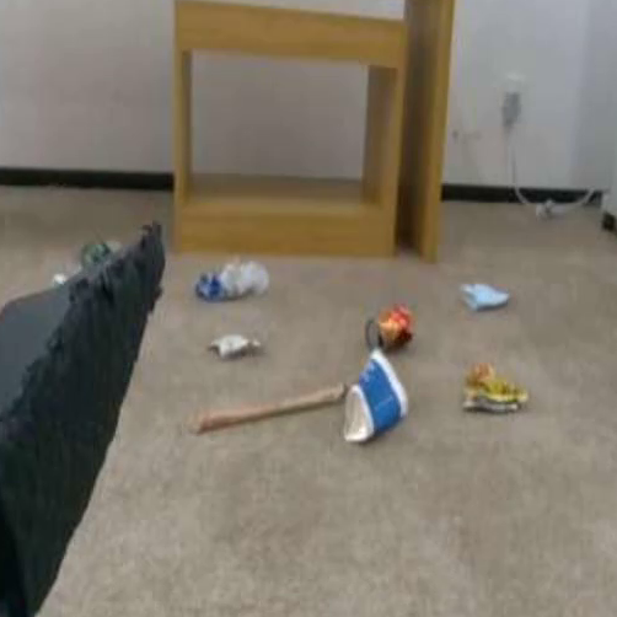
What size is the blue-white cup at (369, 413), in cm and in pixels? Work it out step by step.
True size ~ 11.9 cm
Edge pixels: (352, 442), (395, 373)
Apparent size = sqrt((395 - 352)**2 + (442 - 373)**2) = 81 px
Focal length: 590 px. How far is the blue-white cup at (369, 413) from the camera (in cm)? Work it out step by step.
Depth = focal length * true size / apparent size = 590 * 11.9 / 81 = 86.7 cm
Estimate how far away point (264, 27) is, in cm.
146.1
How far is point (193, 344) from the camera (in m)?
1.102
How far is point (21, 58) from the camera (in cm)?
188.1
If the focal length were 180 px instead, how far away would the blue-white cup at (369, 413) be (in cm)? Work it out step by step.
Depth = focal length * true size / apparent size = 180 * 11.9 / 81 = 26.4 cm
